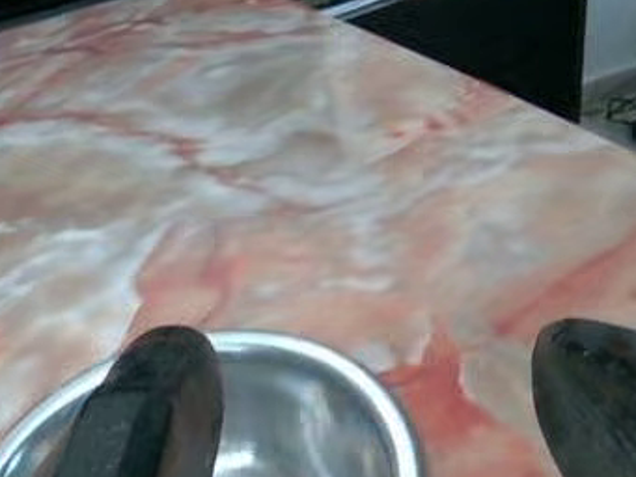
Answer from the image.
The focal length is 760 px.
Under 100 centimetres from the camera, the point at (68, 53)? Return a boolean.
true
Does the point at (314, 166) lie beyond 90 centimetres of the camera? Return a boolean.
false
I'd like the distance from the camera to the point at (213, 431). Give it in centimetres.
9.5 centimetres, roughly.
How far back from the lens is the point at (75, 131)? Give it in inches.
Its depth is about 21.1 inches.
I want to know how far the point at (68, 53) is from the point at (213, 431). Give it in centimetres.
~69.8 centimetres
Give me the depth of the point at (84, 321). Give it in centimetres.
32.8 centimetres or so.
